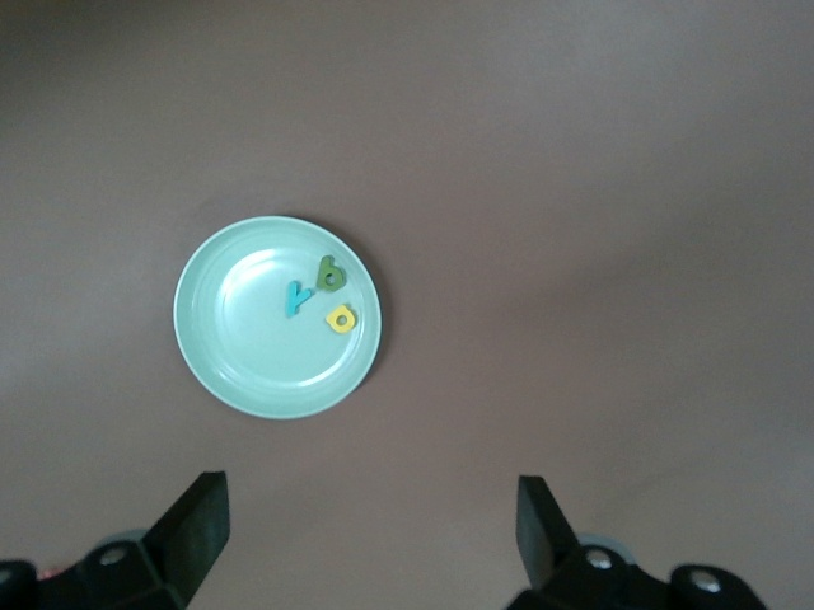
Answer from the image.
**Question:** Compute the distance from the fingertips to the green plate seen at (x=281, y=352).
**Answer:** roughly 13.9 in

